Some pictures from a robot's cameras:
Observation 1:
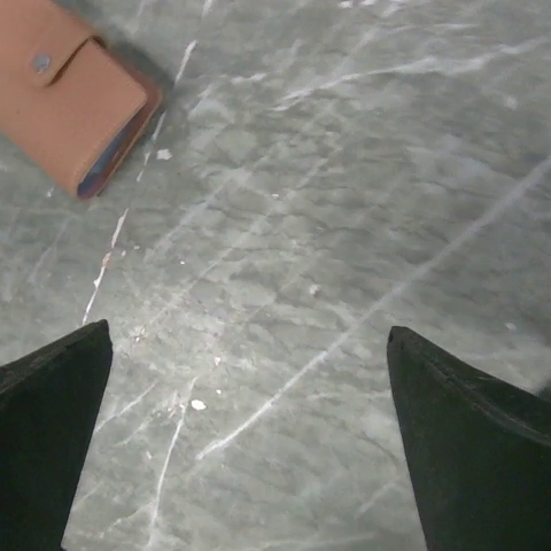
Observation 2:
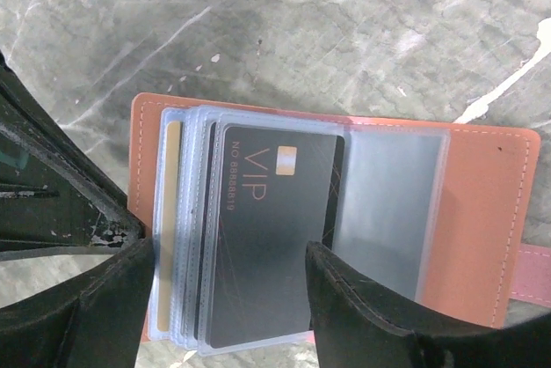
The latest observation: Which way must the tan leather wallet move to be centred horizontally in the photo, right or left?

left

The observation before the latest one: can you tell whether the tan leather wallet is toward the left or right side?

left

